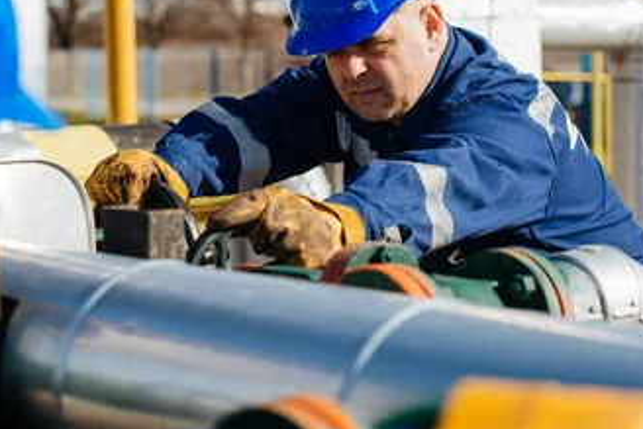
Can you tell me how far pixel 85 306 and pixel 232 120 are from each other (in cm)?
185

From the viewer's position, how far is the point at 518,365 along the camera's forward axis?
1256 mm

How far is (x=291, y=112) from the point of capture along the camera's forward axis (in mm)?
3458

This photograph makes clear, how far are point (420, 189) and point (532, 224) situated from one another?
55cm

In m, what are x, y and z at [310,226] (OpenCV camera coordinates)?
(-0.02, 0.02, 2.34)

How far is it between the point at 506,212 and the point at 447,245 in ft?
0.43

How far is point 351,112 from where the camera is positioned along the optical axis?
11.3 ft

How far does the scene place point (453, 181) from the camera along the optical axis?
2771mm

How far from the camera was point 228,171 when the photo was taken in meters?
3.34

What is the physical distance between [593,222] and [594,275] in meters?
1.31

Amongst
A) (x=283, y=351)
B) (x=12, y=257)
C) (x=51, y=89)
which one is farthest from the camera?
(x=51, y=89)

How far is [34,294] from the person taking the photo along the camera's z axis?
1624 mm

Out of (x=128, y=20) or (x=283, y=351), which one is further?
(x=128, y=20)

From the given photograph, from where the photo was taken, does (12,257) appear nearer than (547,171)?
Yes

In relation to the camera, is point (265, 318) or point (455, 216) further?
point (455, 216)

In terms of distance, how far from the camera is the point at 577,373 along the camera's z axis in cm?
123

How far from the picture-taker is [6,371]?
1.59 meters

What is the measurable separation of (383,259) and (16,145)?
0.73m

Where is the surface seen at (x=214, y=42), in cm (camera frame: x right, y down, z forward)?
(-273, -441, 3872)

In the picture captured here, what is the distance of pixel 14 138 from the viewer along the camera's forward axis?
2576mm

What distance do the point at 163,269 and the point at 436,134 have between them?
1499mm

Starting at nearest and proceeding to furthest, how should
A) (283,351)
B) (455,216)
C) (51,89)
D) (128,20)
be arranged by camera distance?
1. (283,351)
2. (455,216)
3. (128,20)
4. (51,89)

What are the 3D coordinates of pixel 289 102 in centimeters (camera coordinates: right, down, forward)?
(-7, -25, 345)
